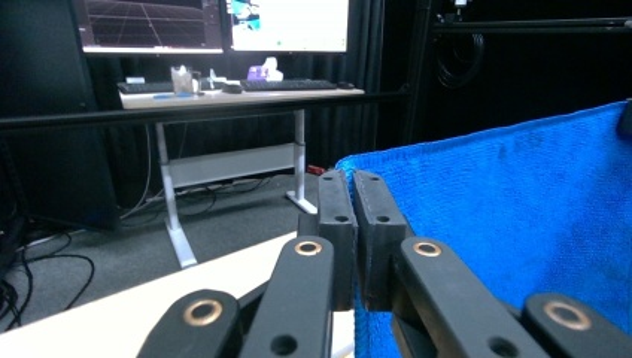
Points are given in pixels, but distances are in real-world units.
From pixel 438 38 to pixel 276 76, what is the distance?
753 mm

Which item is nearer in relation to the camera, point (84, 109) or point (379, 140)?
point (84, 109)

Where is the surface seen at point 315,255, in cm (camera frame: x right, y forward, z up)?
(0.0, 7.0, -1.6)

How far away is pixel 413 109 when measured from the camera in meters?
1.49

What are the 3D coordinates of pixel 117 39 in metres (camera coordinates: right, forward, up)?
(-0.788, 1.269, 0.553)

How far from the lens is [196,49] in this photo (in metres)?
1.47

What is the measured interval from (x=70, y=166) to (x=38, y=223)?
0.58m

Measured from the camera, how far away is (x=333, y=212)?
87 millimetres

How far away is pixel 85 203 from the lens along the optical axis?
1.41 meters

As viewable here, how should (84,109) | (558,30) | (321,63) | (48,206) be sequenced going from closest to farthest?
(558,30)
(84,109)
(48,206)
(321,63)

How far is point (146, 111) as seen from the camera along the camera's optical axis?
94.5 centimetres

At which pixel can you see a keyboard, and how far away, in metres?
[291,84], 1.497 metres

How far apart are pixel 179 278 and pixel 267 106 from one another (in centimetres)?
79.1

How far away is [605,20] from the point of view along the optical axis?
35.91 inches

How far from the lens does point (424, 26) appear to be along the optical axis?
136.1cm

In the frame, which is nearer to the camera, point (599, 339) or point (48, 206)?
point (599, 339)

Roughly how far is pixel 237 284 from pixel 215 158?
1318 mm

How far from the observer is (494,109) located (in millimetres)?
1327
